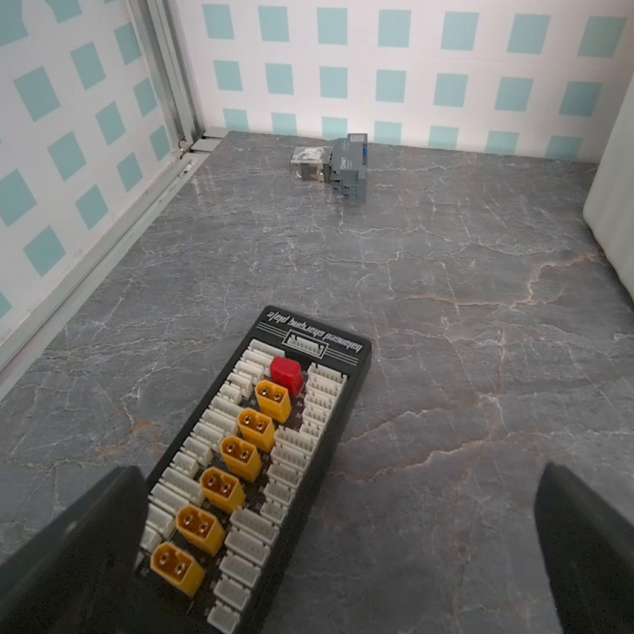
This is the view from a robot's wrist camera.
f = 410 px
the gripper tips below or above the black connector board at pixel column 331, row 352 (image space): below
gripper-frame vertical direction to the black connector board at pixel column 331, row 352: down
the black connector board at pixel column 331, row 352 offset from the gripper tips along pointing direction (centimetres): 11.1
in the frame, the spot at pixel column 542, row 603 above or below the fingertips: below
